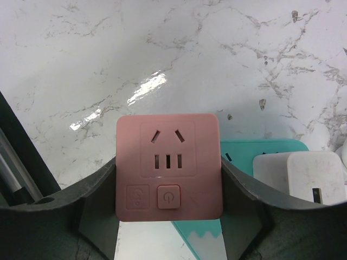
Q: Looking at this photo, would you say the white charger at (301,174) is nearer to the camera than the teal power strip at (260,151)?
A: Yes
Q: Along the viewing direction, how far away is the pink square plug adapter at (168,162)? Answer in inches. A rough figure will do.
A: 5 inches
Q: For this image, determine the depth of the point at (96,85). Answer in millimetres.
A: 204 millimetres
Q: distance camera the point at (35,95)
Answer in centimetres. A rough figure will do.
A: 21 centimetres
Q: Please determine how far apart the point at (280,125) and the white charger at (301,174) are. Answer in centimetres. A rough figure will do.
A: 9 centimetres
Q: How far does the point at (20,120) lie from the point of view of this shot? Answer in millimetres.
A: 209 millimetres
